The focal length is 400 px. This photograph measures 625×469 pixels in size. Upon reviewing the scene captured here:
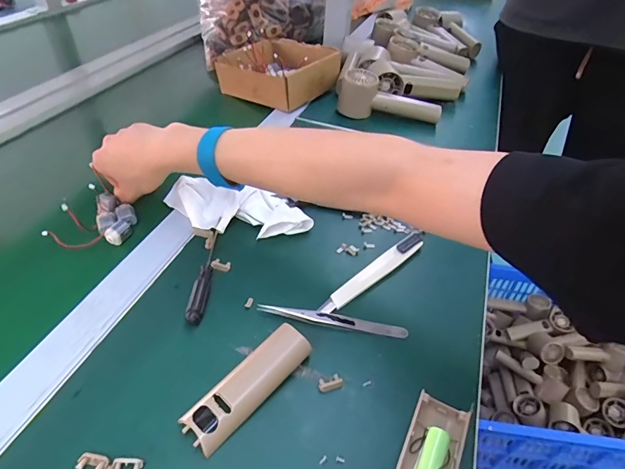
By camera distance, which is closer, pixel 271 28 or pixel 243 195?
pixel 243 195

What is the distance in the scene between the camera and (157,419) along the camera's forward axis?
0.947ft

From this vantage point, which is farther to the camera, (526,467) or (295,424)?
(526,467)

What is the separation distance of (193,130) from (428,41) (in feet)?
1.951

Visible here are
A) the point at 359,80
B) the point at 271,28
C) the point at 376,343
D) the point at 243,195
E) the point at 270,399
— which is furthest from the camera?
the point at 271,28

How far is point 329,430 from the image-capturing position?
0.285m

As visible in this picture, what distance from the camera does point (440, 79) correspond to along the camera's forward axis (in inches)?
25.89

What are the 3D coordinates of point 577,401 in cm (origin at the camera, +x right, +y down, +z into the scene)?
(55.0, 34.7, 82.1)

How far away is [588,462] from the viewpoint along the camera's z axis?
29.56 inches

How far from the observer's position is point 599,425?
815 millimetres

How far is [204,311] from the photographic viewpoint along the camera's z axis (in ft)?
1.159

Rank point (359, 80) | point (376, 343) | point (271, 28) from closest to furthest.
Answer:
point (376, 343) < point (359, 80) < point (271, 28)

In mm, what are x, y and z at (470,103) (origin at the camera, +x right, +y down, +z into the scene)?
(265, -220, 664)

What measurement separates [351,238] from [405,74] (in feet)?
1.177

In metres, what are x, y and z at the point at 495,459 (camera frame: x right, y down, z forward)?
(0.372, 0.458, 0.806)

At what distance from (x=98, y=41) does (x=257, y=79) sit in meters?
0.728

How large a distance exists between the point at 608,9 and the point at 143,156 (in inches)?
39.56

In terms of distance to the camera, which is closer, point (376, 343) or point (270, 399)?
point (270, 399)

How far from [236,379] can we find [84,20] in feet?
3.562

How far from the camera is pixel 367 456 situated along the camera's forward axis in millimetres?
274

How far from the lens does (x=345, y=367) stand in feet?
1.063

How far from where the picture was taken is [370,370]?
32.4 cm

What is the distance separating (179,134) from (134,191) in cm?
9.1
